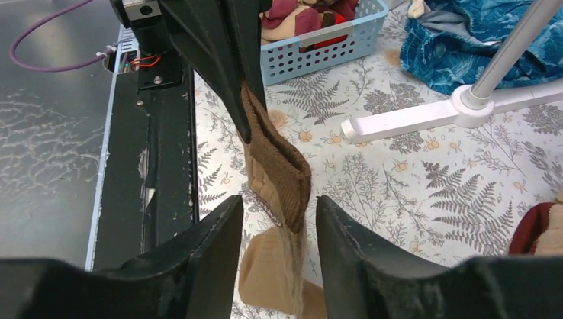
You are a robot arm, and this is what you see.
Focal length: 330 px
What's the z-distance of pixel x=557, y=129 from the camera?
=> 45.0 centimeters
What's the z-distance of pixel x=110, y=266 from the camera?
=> 38.1 centimeters
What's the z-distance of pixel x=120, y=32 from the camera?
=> 62.9 centimeters
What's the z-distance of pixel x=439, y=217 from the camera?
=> 39.3 centimeters
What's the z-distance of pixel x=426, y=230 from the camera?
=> 38.6 centimeters
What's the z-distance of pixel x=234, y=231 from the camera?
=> 13.0 centimeters
